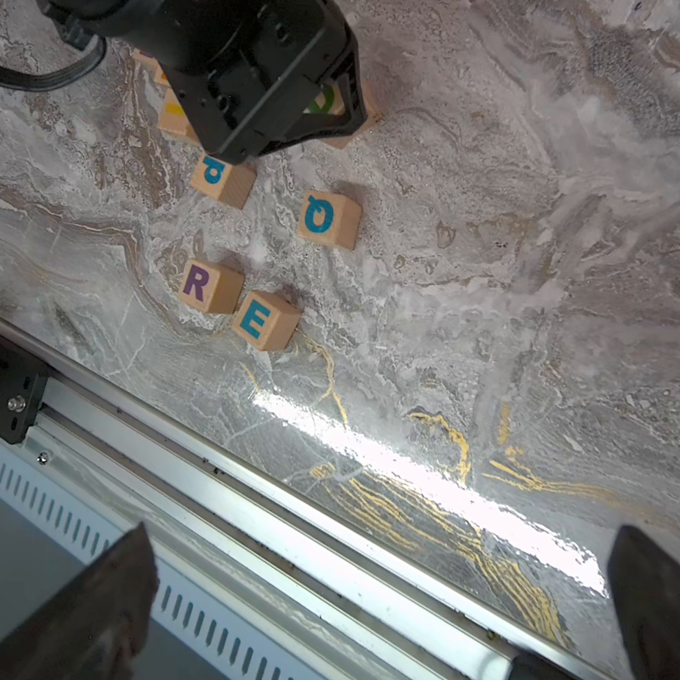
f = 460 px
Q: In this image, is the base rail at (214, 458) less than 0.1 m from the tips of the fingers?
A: Nope
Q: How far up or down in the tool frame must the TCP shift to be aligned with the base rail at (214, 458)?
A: Down 0.169 m
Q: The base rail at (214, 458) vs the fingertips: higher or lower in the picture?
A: Higher
